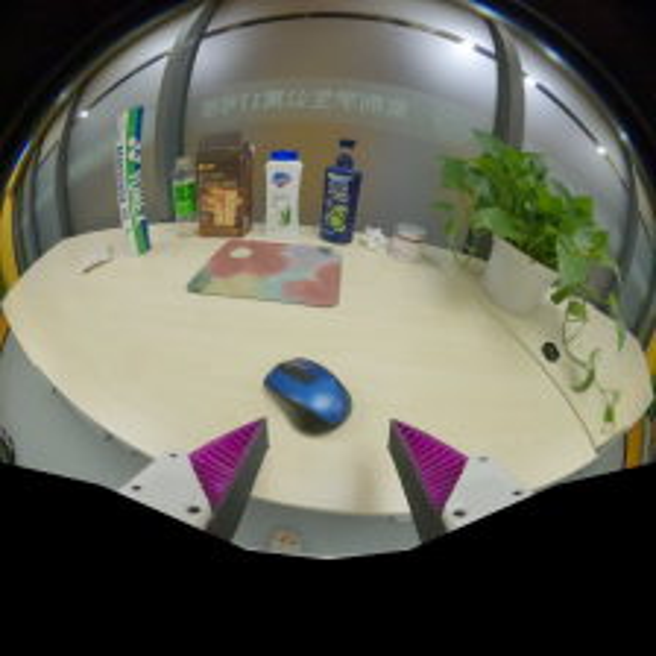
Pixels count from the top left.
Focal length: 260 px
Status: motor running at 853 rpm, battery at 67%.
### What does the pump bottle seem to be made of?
Plastic

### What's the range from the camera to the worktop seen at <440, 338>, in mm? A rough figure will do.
353 mm

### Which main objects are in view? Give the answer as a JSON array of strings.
["computer mouse", "mouse pad", "potted plant", "toothpaste box", "green-labelled bottle", "brown box", "white bottle with blue cap", "dark blue pump bottle", "small jar", "table", "gripper fingers"]

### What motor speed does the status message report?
The motor is running at 853 rpm.

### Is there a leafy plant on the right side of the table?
Yes, there is.

